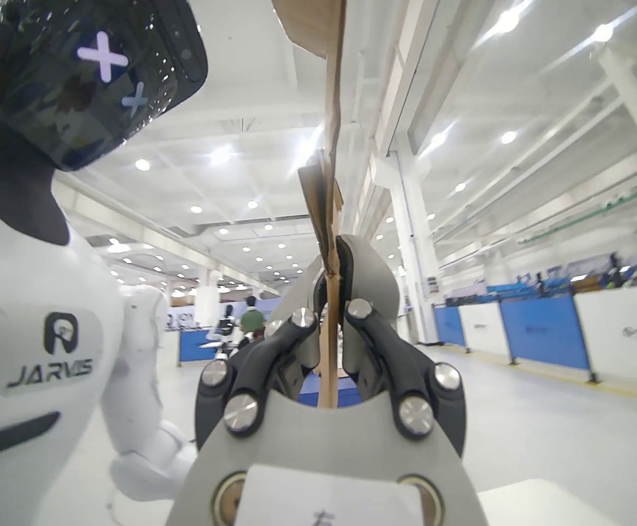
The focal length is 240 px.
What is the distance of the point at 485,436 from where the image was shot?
2.039 m

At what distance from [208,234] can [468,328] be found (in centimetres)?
662.7

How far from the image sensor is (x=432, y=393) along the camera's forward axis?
0.067 metres

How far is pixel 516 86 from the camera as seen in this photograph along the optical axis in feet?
11.319

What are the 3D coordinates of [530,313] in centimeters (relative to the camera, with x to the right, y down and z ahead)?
(305.6, 91.2, 353.1)

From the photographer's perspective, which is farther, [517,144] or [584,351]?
[517,144]

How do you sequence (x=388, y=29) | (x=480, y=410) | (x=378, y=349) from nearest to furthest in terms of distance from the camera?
1. (x=378, y=349)
2. (x=480, y=410)
3. (x=388, y=29)

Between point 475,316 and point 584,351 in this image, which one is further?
point 475,316

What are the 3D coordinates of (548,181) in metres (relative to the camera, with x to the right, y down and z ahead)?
(4.481, -1.454, 4.716)

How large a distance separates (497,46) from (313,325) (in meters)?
4.633

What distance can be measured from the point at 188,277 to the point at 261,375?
808.3 centimetres

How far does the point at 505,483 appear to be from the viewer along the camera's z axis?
143.5 centimetres

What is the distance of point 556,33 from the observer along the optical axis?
8.903 ft

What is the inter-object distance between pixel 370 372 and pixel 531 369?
494.0cm

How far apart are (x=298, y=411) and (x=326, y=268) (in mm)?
55

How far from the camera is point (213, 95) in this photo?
3377 millimetres

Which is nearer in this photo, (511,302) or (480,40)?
(480,40)

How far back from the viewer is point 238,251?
23.939ft

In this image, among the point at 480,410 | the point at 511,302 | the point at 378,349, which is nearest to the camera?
the point at 378,349

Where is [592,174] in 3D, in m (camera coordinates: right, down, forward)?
(4.977, -1.472, 4.243)

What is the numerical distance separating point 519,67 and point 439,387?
4898 mm

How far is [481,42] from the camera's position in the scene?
300.2 centimetres

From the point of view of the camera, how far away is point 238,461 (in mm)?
51
